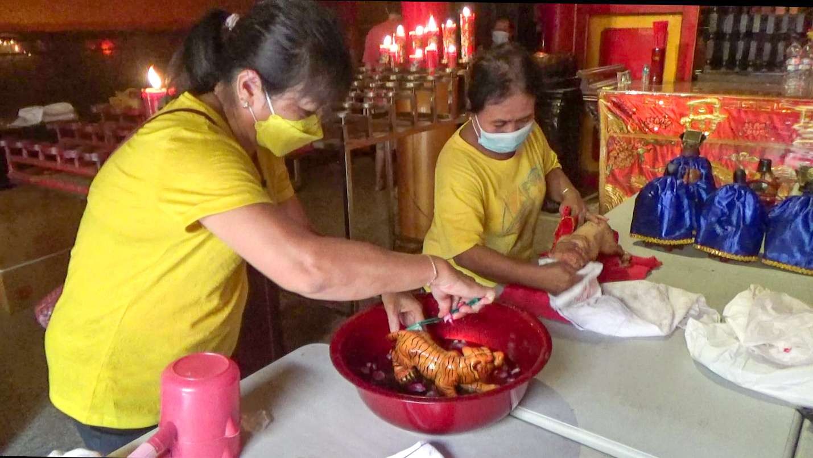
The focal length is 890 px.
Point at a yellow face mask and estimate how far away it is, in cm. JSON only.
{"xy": [285, 132], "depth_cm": 147.8}
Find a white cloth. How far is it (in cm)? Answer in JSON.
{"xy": [627, 305], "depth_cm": 169.5}
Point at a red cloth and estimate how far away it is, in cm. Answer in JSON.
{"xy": [606, 275], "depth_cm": 184.9}
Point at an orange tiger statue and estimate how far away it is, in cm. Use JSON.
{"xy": [442, 363], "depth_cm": 140.7}
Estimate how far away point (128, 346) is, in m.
1.46
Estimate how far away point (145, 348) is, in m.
1.46
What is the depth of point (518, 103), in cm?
187.6
